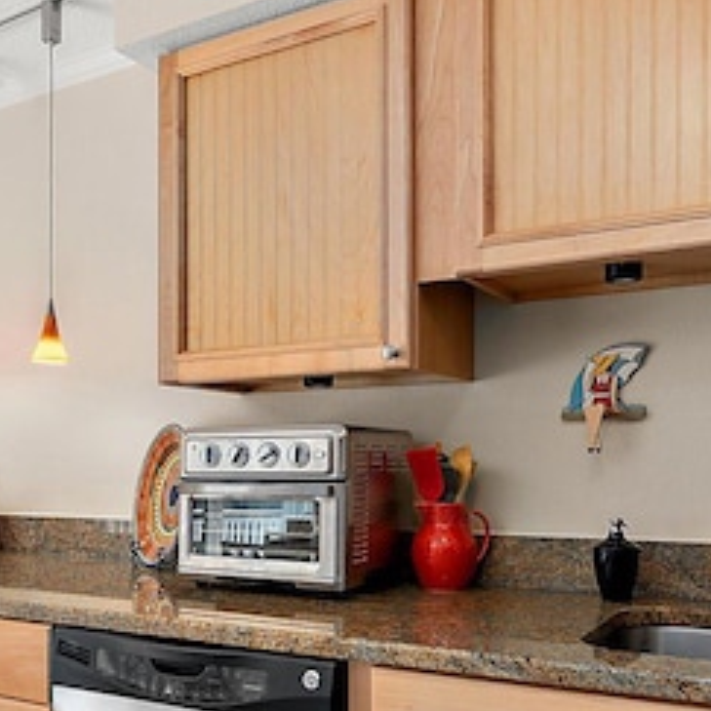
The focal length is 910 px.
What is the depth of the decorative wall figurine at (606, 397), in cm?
186.6
